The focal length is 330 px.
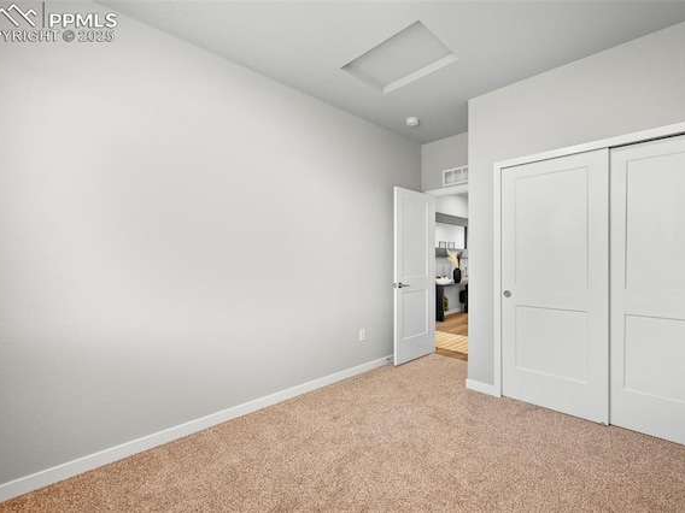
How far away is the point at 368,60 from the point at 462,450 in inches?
114

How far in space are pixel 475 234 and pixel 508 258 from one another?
37 centimetres

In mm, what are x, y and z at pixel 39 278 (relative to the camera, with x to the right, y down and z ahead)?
(-1616, 118, 1837)

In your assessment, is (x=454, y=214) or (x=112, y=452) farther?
(x=454, y=214)

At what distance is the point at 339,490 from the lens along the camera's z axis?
1.73m

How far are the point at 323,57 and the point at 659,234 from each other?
2.67 m

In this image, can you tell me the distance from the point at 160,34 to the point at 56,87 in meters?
0.75

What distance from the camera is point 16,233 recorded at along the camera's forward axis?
1777 millimetres

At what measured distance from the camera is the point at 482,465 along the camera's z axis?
75.0 inches

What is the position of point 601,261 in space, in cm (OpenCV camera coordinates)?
(191, 4, 240)

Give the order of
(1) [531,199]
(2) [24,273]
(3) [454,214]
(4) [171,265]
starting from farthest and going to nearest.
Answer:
(3) [454,214] > (1) [531,199] > (4) [171,265] > (2) [24,273]

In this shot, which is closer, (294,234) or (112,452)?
(112,452)

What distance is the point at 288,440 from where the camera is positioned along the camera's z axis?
2.24 meters

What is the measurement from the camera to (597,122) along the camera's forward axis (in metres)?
2.44

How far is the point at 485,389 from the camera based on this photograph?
2989 millimetres

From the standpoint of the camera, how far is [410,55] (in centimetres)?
257

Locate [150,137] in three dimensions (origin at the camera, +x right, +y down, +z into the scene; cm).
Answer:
(-124, -77, 221)

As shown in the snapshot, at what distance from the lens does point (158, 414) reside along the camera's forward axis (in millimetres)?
2234

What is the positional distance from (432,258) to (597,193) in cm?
199

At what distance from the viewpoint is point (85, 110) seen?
1974 mm

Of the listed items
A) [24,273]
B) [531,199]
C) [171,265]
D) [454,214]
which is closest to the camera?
[24,273]

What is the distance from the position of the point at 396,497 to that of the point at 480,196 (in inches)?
97.3

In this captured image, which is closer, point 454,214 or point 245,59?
point 245,59
